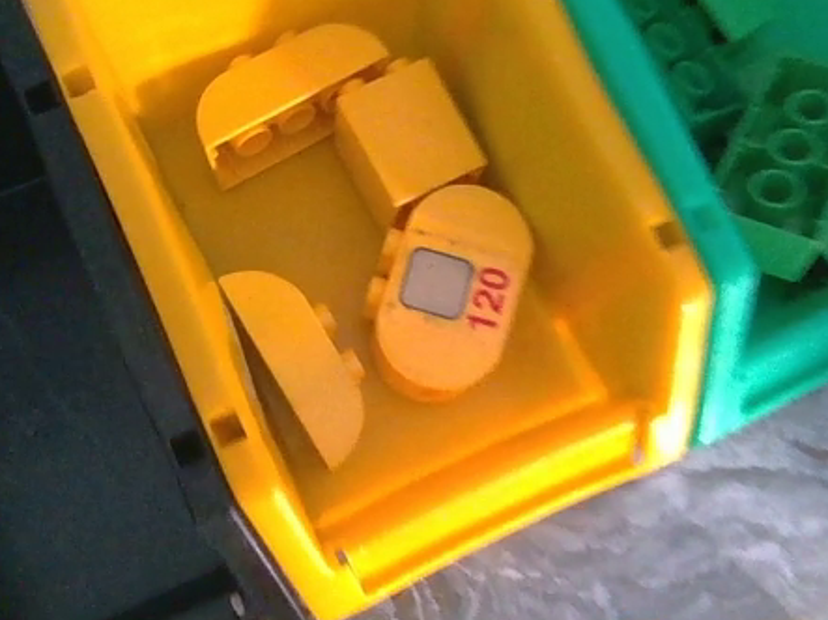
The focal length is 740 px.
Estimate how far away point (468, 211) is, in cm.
21.8
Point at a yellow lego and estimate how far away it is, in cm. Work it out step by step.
Location: (266, 111)
Edge pixels: (200, 139), (383, 44)
Span in pixels = √((383 - 200)² + (139 - 44)²) = 206 px
Physical span ≈ 6.3 cm
Depth = focal length · physical span / span in pixels = 740 · 6.3 / 206 = 22.6 cm
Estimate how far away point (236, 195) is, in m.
0.246
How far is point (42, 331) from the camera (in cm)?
23.8
